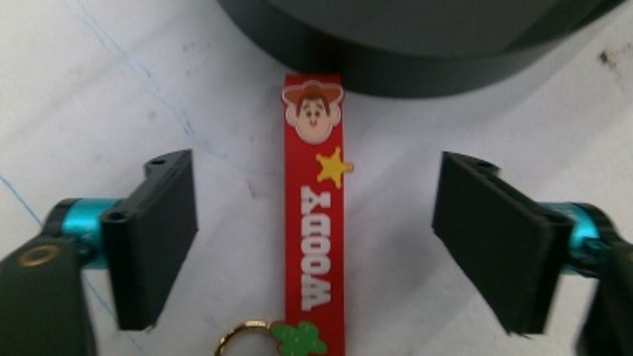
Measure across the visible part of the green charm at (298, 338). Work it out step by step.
Physical size ≈ 1.2 cm
Edge pixels: (274, 338), (319, 338)
Size in pixels = 319 − 274 = 45 px
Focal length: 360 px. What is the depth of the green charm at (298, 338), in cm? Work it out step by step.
Depth = focal length × physical size ÷ size in pixels = 360 × 1.2 ÷ 45 = 9.6 cm
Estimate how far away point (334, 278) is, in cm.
9.8
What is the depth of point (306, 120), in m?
0.101
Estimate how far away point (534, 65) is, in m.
0.123
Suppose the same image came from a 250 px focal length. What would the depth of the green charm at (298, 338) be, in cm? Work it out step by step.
Depth = focal length × physical size ÷ size in pixels = 250 × 1.2 ÷ 45 = 6.7 cm
